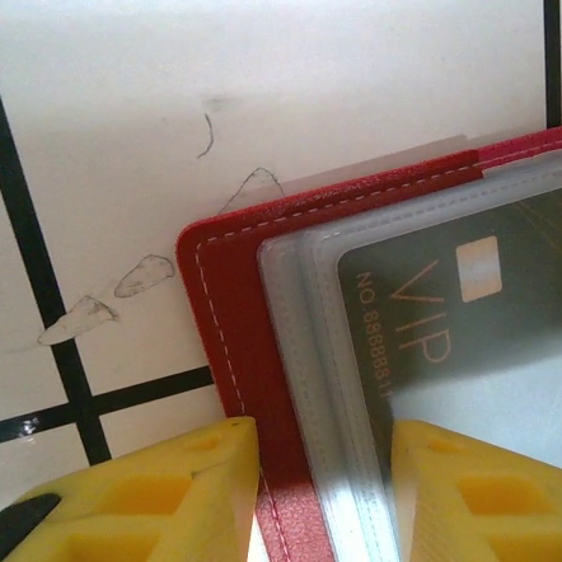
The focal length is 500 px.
For alignment with the dark credit card at pixel x=472, y=322, what lateral step should the arm take in m? Roughly is fine. Just the number. Count left as positive. -0.03
